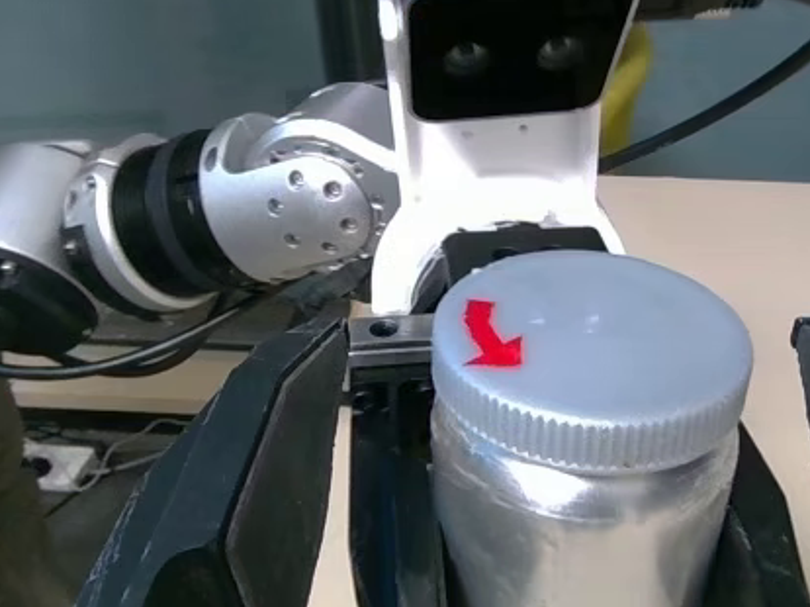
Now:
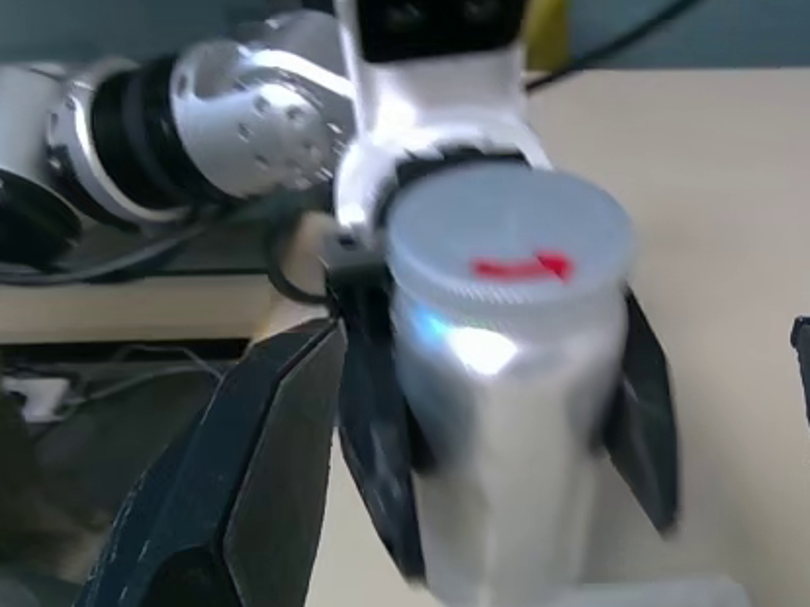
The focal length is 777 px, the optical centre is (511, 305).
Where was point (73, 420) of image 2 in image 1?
[94, 491]
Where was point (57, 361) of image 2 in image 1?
[86, 428]
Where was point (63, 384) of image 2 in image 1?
[88, 453]
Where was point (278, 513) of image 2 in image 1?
on the gripper
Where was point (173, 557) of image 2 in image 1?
on the gripper
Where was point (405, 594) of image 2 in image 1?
out of view
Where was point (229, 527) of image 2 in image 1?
on the gripper
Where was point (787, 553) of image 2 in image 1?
out of view
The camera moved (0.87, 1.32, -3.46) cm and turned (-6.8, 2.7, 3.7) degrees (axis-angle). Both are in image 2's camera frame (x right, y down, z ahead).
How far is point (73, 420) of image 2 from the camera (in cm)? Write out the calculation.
In image 1: (94, 491)
Lens distortion: small
Without the rotation = (94, 491) rotated by (6.8, -2.7, -3.7) degrees = (66, 427)
Shift in x = 66 − 73 = -7 px, too small to triangulate
Depth ≈ 134.7 cm
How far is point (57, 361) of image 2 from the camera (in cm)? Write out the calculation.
In image 1: (86, 428)
Lens distortion: small
Without the rotation = (86, 428) rotated by (6.8, -2.7, -3.7) degrees = (50, 365)
Shift in x = 50 − 57 = -7 px, too small to triangulate
Depth ≈ 145.2 cm
